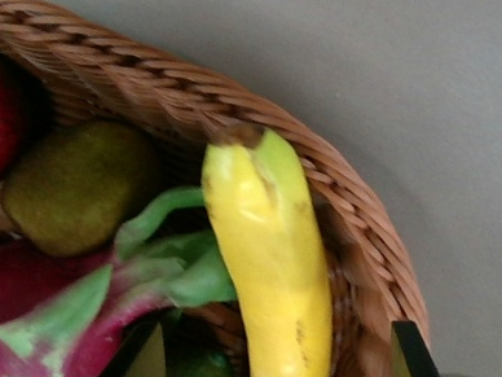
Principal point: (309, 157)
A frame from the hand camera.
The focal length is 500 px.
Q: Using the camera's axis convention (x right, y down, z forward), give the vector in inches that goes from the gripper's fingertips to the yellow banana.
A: -0.1, -0.5, 0.9
